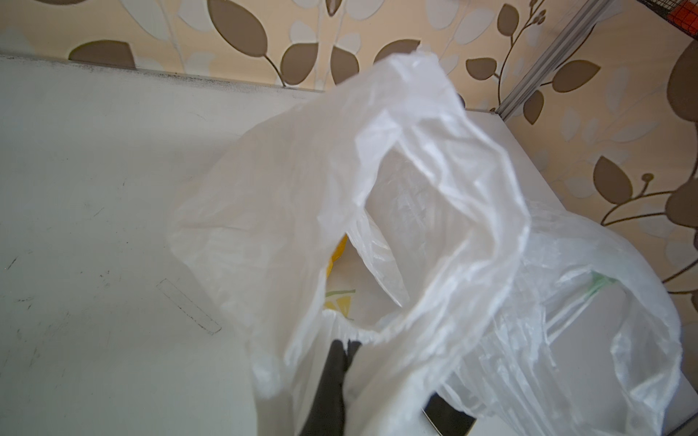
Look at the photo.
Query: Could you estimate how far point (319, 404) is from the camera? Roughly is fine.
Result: Approx. 6 cm.
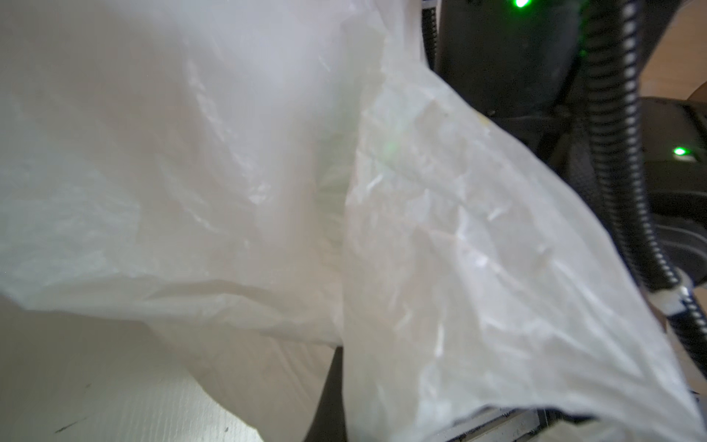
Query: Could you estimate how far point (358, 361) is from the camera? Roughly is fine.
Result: Approx. 8 cm.
